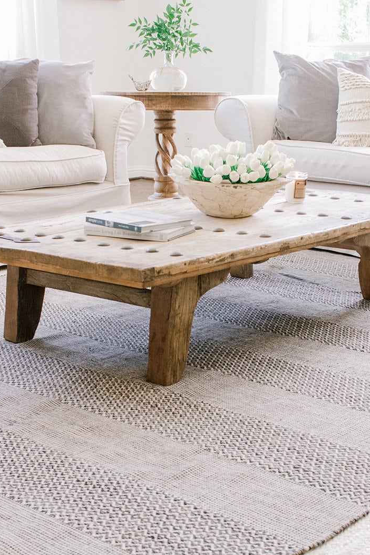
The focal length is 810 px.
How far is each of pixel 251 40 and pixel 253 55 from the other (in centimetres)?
10

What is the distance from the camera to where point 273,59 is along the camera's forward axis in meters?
5.25

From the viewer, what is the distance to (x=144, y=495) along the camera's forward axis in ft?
4.95

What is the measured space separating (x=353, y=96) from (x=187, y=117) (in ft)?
7.23

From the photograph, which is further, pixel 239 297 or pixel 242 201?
pixel 239 297

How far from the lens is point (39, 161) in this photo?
11.7 ft

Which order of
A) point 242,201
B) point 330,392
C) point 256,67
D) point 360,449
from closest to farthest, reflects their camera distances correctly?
1. point 360,449
2. point 330,392
3. point 242,201
4. point 256,67

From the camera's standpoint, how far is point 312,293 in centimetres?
304

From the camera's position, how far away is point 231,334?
251 cm

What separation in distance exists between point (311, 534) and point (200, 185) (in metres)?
1.28

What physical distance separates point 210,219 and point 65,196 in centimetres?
129

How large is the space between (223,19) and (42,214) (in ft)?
8.97

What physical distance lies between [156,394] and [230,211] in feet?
2.33

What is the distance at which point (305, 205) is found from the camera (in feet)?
9.22

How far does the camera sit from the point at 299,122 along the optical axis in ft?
13.3

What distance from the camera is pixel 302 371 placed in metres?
2.20

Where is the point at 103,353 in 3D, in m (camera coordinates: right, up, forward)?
(-0.24, -0.22, 2.33)

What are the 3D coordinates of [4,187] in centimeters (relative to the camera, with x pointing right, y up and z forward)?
(-76, 38, 341)

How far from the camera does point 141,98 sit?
4.57m

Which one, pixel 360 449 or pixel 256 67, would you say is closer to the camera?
pixel 360 449

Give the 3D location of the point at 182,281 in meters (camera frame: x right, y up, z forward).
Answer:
(-0.01, -0.01, 2.03)

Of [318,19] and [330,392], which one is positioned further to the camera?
[318,19]

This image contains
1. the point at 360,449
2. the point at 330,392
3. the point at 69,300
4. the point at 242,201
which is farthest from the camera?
the point at 69,300
